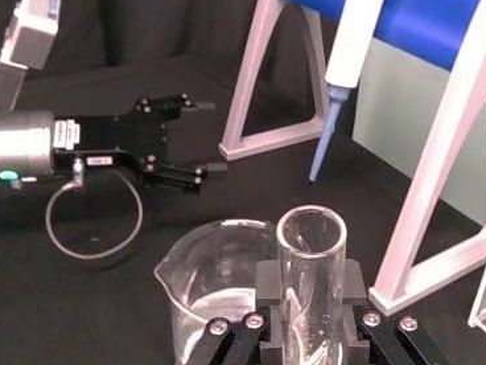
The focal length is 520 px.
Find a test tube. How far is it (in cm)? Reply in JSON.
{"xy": [312, 232], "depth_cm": 14.3}
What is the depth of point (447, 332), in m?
0.428
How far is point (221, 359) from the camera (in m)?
0.127
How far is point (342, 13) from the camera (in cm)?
44.4
